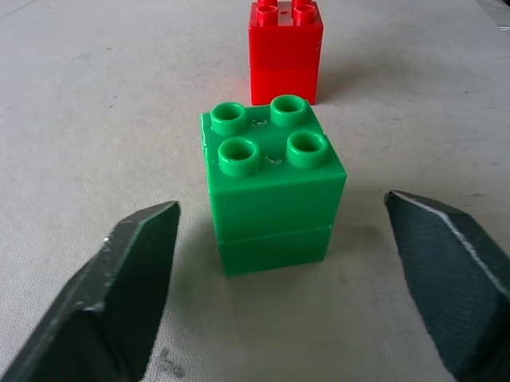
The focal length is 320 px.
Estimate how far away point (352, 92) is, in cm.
15.8
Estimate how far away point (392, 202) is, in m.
0.09
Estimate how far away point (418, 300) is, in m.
0.08
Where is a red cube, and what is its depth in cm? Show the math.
Pixel: (284, 54)
Endpoints: (249, 52), (319, 52)
Apparent size = 319 - 249 = 70 px
Actual size: about 3.0 cm
Distance = focal length * actual size / apparent size = 320 * 3.0 / 70 = 13.7 cm
